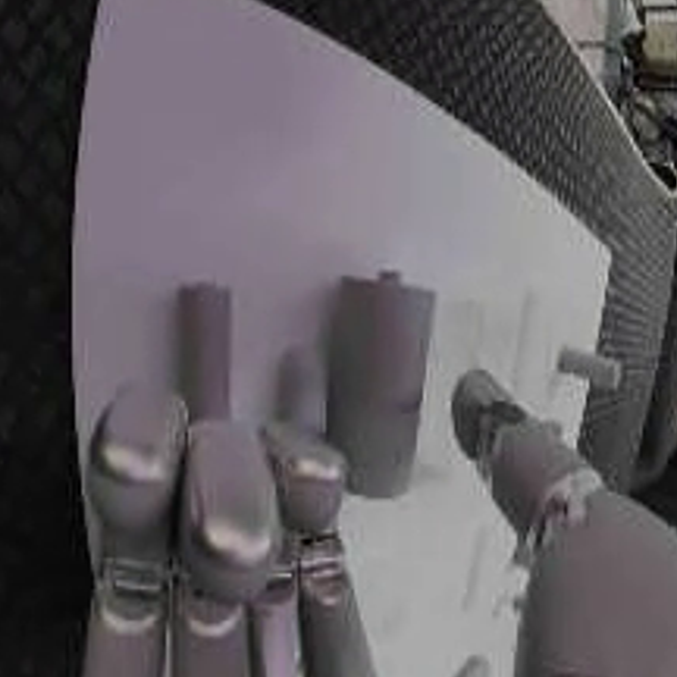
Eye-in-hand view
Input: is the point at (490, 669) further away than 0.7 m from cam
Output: No.
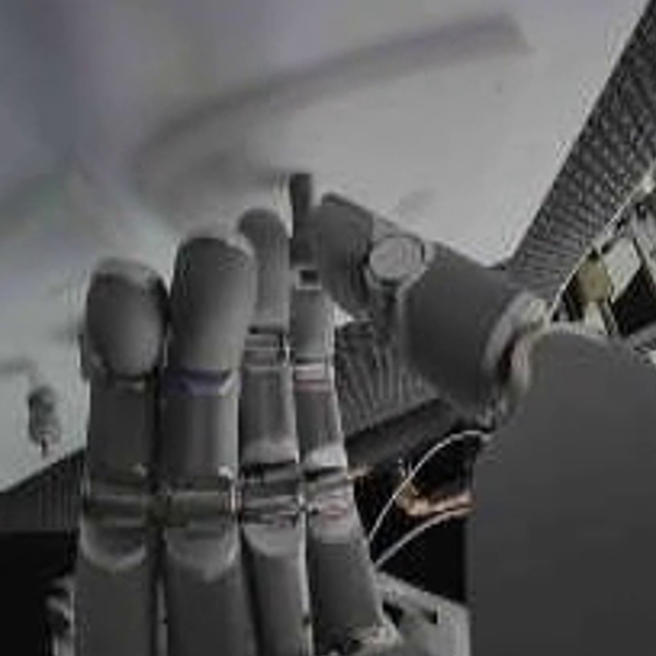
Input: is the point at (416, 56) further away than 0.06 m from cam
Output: Yes.
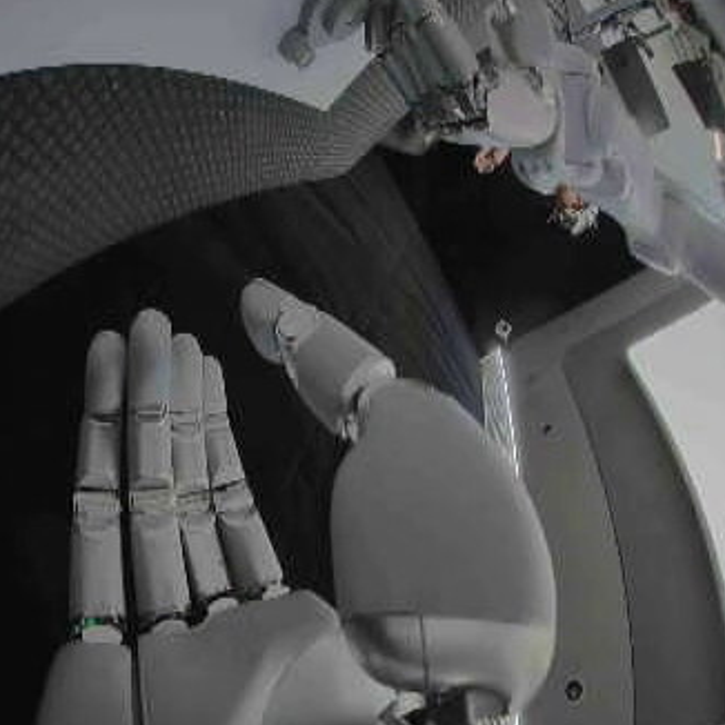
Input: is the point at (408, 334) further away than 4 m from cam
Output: No.
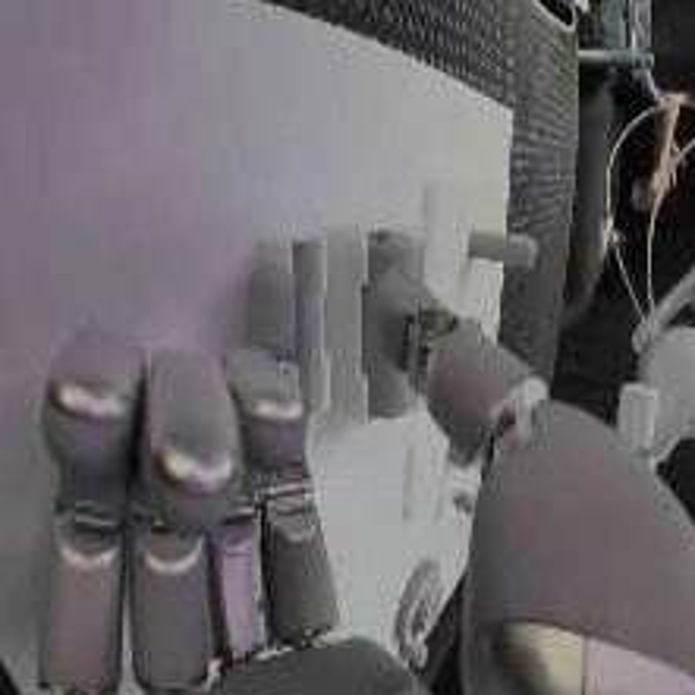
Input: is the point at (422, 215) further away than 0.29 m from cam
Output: No.
